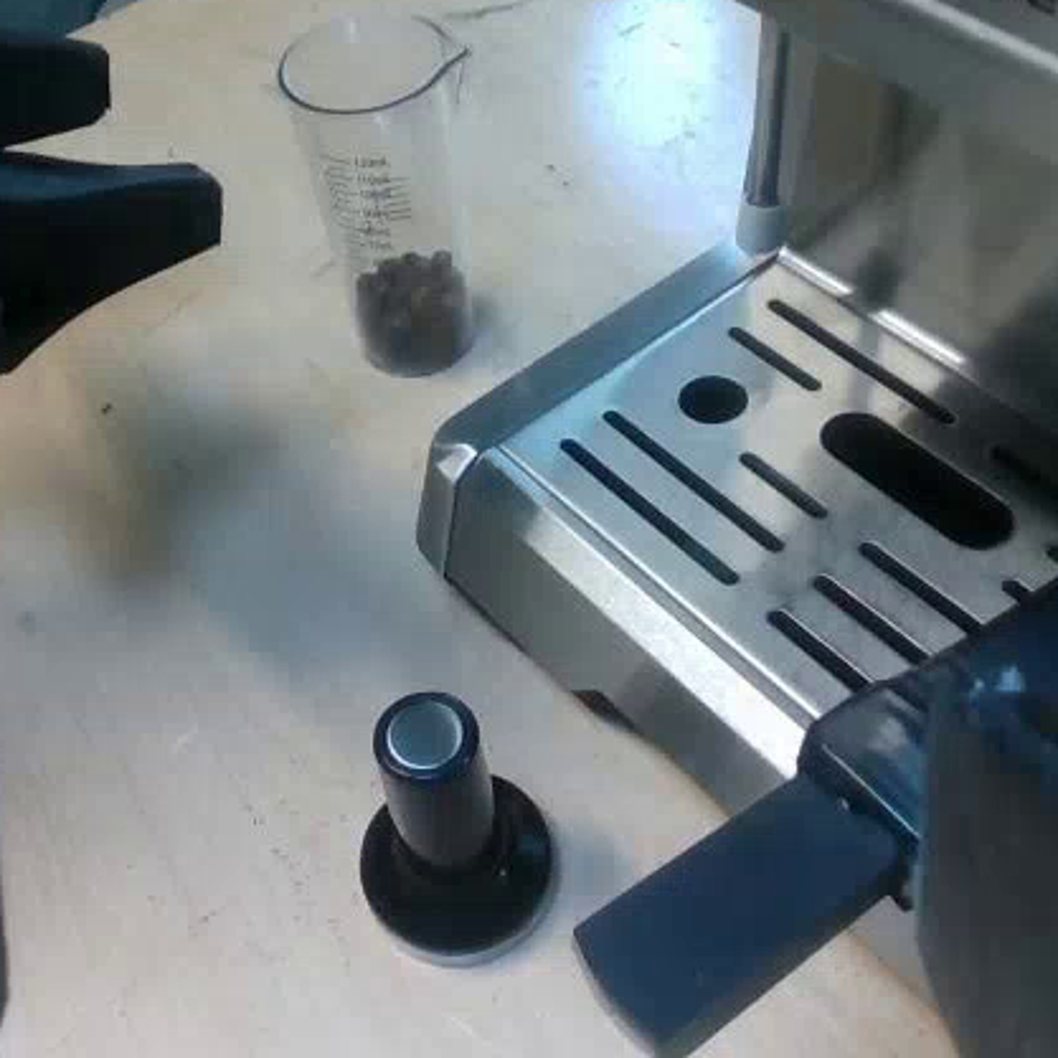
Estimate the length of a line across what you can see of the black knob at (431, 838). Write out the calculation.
Actual span ≈ 4.6 cm
Edges: (364, 885), (510, 784)
Apparent span = √((510 − 364)² + (885 − 784)²) = 178 px
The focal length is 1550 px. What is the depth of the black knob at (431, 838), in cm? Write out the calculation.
Distance = focal length × actual span / apparent span = 1550 × 4.6 / 178 = 40.1 cm
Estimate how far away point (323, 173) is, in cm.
47.2
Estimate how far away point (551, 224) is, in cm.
57.4
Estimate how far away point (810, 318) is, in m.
0.446
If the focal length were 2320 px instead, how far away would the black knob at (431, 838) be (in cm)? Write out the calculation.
Distance = focal length × actual span / apparent span = 2320 × 4.6 / 178 = 60.0 cm
